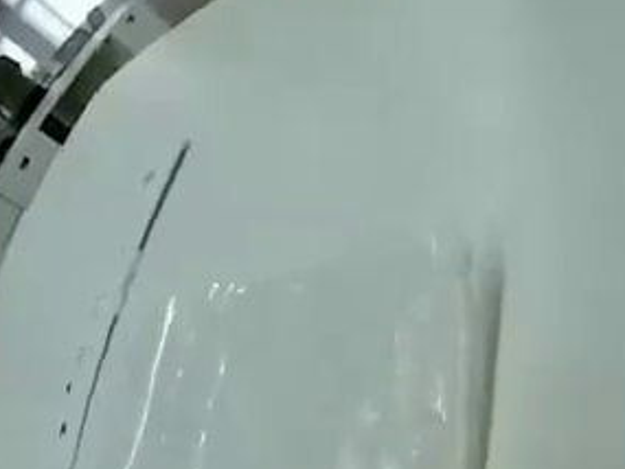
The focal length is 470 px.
<question>If I'm looking through this camera, how far away is point 470,143?
A: 50 centimeters B: 33 centimeters C: 21 centimeters</question>
<answer>C</answer>
<question>For this image, determine the depth of point 262,97.
A: 38 centimeters B: 24 centimeters</question>
<answer>A</answer>
<question>What's the range from the camera to point 393,461?
A: 15 centimeters B: 50 centimeters C: 28 centimeters D: 91 centimeters</question>
<answer>A</answer>
<question>Give me the range from the camera to point 161,316.
A: 14 centimeters B: 29 centimeters</question>
<answer>B</answer>
